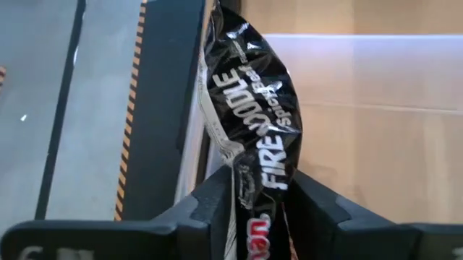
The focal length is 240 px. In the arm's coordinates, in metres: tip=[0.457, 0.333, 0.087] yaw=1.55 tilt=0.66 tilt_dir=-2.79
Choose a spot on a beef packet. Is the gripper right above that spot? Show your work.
Beef packet: pixel (248, 97)
Spot straight below the gripper: (255, 173)
Gap right in the picture ~ 0.003 m
Gap up in the picture ~ 0.026 m
Picture right, in the arm's axes = (cos(yaw), sin(yaw)) = (cos(1.55), sin(1.55)) = (0.021, 1.000)
Picture up, in the arm's axes = (-sin(yaw), cos(yaw)) = (-1.000, 0.021)
Move = gap right * picture right + gap up * picture up = 0.003 * (0.021, 1.000) + 0.026 * (-1.000, 0.021) = (-0.026, 0.004) m
Goal = tip + move = (0.457, 0.333) + (-0.026, 0.004) = (0.431, 0.337) m
Length of the move = sqrt((-0.026)**2 + 0.004**2) = 0.026 m
Lined up (within 0.02 m)? 0.026 >= 0.02, so no
